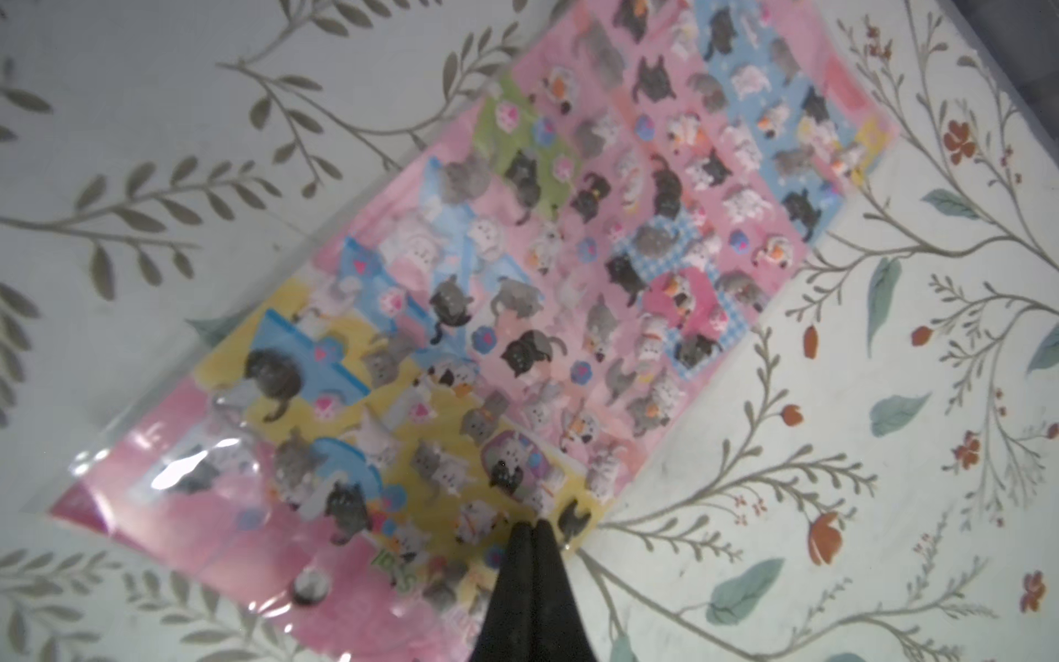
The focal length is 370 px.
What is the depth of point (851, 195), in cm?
12.4
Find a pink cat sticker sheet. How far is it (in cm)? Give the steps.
Position in the image: (450, 389)
Endpoints: (237, 600), (825, 38)
Size in the image = √((825 - 237)² + (600 - 38)²) = 813 px
Real size ≈ 21.9 cm
Distance = focal length × real size / size in the image = 370 × 21.9 / 813 = 10.0 cm
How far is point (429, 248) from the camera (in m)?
0.090
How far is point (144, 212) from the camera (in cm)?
7.7
